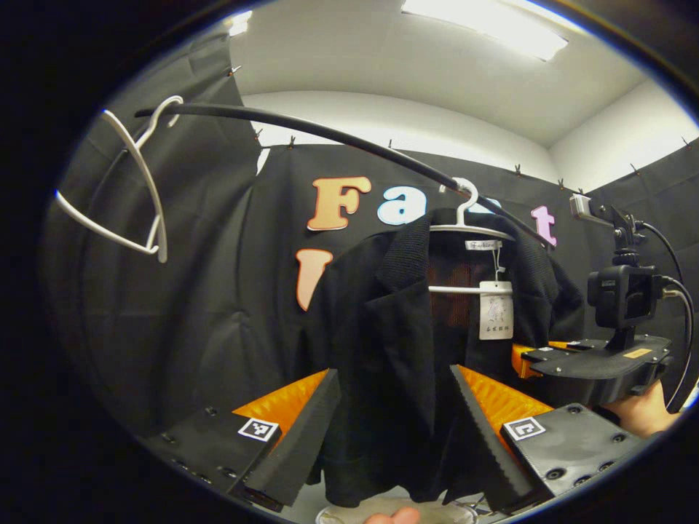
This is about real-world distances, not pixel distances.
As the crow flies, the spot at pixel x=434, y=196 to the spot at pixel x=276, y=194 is 0.78 metres.
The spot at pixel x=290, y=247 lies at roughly 1.07 metres from the camera.
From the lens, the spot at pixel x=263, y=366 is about 0.85 metres away.
